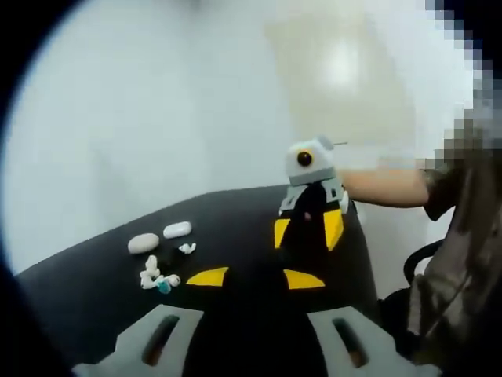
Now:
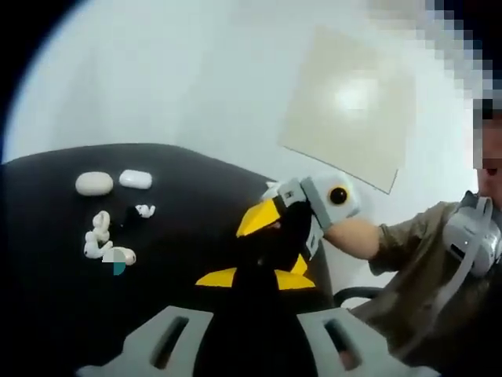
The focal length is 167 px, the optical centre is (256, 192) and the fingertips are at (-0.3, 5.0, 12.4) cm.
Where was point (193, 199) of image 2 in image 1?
[228, 228]
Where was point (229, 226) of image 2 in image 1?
[266, 240]
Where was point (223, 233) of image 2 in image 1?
[259, 248]
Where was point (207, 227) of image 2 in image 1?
[241, 244]
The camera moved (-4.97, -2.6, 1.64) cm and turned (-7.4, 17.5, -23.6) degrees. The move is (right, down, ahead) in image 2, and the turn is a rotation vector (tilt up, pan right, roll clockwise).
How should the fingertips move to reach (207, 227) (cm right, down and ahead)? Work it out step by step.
Same point in image 1: (241, 244)
Lens distortion: small
Corrected for the turn = (241, 244) rotated by (7.4, -17.5, 23.6) degrees = (172, 204)
Parallax in x = 172 − 207 = -35 px
Pixels from centre = 172 − 256 = -84 px
Depth = (focal length × move right − pixels from centre × move ahead) ÷ parallax = (167 × (-4.97) − (-84) × 1.64) ÷ (-35) = (-829.99 − (-137.76)) ÷ (-35) = -692.23 ÷ (-35) = 19.8 cm
Right of the camera ≈ -6.1 cm
Down from the camera ≈ 4.3 cm
Offset = (right, down, depth) − fingertips = (-6.1, 4.3, 19.8) − (-0.3, 5.0, 12.4) = (-5.8, -0.7, 7.4) cm
Between the fingers? no
